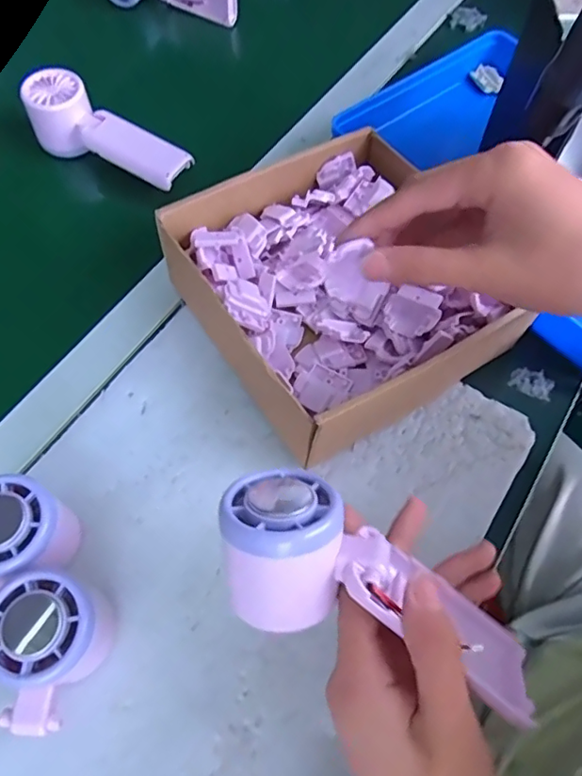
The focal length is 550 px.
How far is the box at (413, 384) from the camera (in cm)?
40.5
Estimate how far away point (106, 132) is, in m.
0.471
